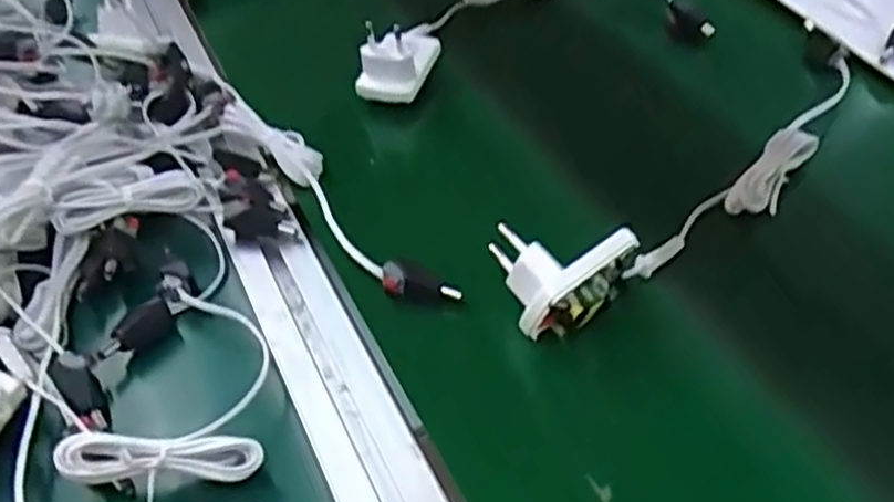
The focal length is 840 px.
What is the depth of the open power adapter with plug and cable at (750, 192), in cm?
44.3
